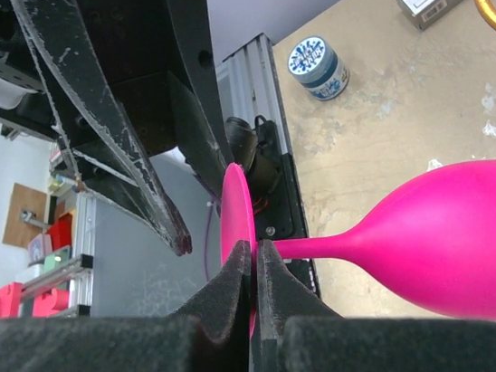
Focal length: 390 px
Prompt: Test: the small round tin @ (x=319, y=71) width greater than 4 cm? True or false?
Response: true

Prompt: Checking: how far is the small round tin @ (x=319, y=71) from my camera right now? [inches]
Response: 20.9 in.

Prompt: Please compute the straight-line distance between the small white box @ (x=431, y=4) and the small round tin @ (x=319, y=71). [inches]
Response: Around 6.2 in.

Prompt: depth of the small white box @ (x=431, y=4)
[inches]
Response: Roughly 19.2 in from the viewpoint.

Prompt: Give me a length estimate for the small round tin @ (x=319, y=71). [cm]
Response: It's about 9.1 cm long.

